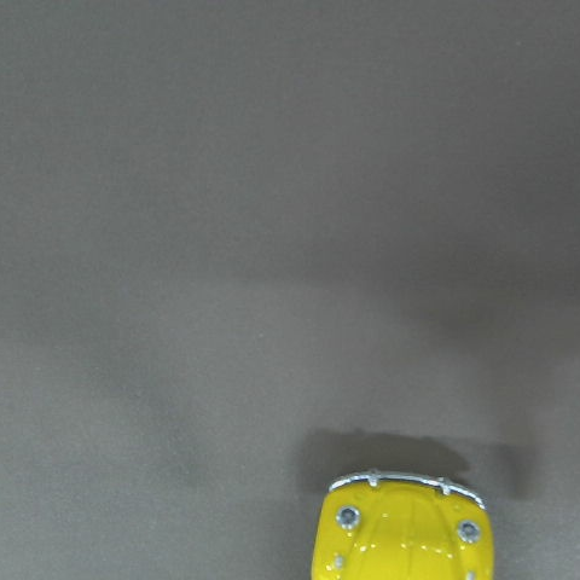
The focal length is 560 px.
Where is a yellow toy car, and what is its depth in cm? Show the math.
Pixel: (389, 525)
Edge pixels: (318, 525), (489, 525)
Size in pixels = 489 − 318 = 171 px
Physical size ≈ 4.6 cm
Depth = focal length × physical size / size in pixels = 560 × 4.6 / 171 = 15.1 cm
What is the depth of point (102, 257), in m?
0.15
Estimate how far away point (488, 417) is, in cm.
16.0
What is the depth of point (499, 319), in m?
0.15
